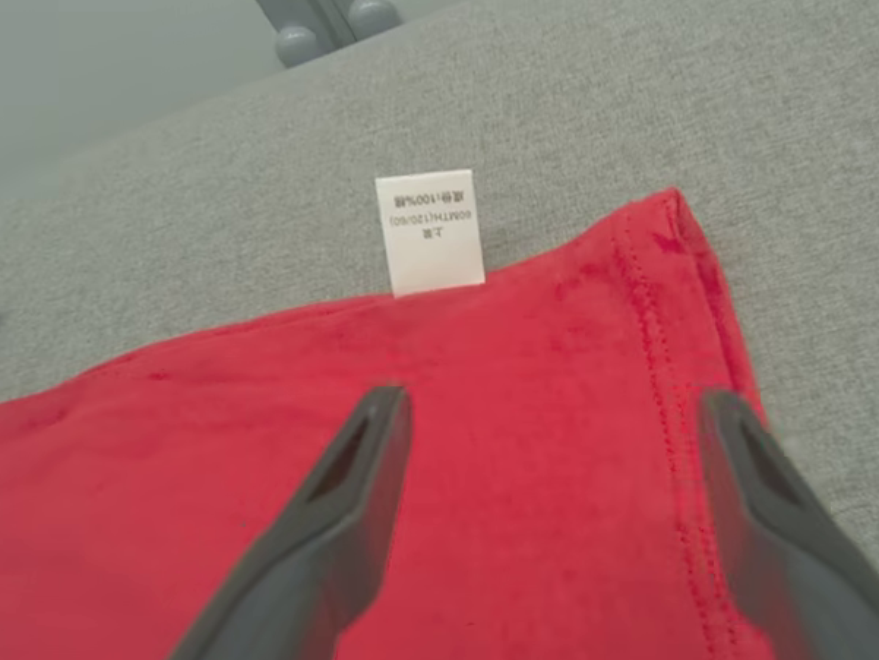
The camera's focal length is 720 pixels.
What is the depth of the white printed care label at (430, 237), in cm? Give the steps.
Actual size ≈ 3.1 cm
Opposite edges: (423, 175), (437, 288)
Size in the image = √((437 - 423)² + (288 - 175)²) = 114 px
Depth = focal length · actual size / size in the image = 720 · 3.1 / 114 = 19.6 cm
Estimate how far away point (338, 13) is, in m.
0.59
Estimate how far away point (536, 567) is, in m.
0.16
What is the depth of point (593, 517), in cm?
16.2
